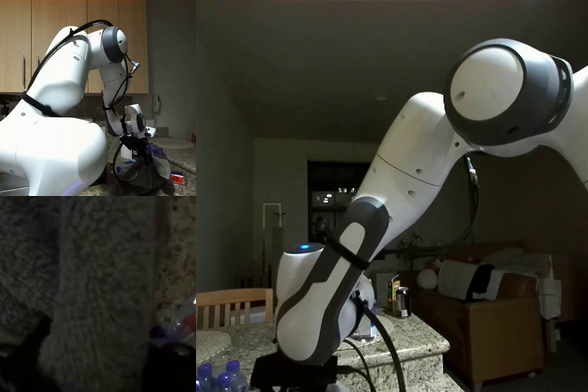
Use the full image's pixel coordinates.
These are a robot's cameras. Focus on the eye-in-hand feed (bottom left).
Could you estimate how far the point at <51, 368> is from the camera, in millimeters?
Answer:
Looks like 113 mm.
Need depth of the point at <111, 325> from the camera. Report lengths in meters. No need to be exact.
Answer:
Its depth is about 0.12 m.
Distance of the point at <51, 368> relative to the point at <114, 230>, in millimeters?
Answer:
approx 41 mm
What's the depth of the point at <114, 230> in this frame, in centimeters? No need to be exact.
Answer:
The depth is 12 cm.
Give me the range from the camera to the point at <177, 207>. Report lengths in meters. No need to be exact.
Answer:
It's about 0.34 m away.
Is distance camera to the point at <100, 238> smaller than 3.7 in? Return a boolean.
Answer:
False
